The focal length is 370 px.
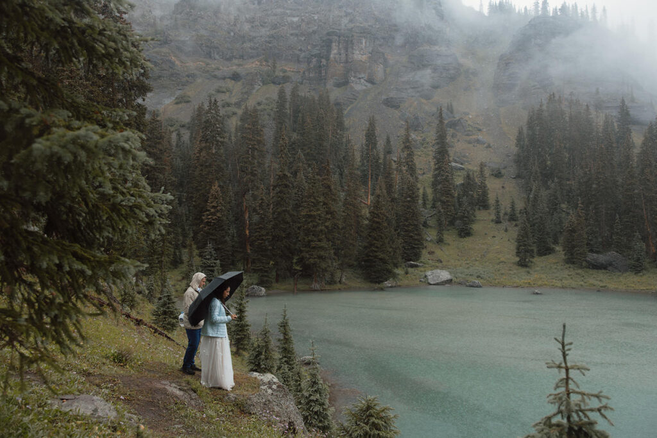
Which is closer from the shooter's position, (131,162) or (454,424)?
(131,162)

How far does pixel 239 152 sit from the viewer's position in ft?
240

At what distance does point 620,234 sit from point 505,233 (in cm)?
1763

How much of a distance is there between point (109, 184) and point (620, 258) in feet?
229

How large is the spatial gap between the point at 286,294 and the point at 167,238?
15.8m

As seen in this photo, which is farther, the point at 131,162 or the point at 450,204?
the point at 450,204

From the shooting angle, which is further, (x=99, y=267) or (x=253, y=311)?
(x=253, y=311)

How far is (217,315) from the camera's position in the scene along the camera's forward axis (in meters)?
8.29

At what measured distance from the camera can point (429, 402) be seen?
49.9ft

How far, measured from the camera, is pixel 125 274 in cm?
339

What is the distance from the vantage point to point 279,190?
51938mm

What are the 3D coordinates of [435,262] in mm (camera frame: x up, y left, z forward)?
(-7447, -18234, 62531)

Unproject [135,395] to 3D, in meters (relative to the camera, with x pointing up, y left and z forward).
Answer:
(-3.40, 3.72, 7.04)

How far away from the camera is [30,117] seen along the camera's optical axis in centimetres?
299

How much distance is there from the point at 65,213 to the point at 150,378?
584 cm

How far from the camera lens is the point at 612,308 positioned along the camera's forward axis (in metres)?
35.1

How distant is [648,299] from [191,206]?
2493 inches

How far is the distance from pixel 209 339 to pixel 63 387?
277 centimetres

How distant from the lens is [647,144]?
66125 millimetres

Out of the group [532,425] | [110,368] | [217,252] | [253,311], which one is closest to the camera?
[532,425]

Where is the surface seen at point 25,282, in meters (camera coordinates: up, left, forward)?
(-0.57, 2.70, 3.28)

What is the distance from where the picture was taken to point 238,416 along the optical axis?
7.72m

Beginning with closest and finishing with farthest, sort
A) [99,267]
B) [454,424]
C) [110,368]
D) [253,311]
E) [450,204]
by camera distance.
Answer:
[99,267] → [110,368] → [454,424] → [253,311] → [450,204]
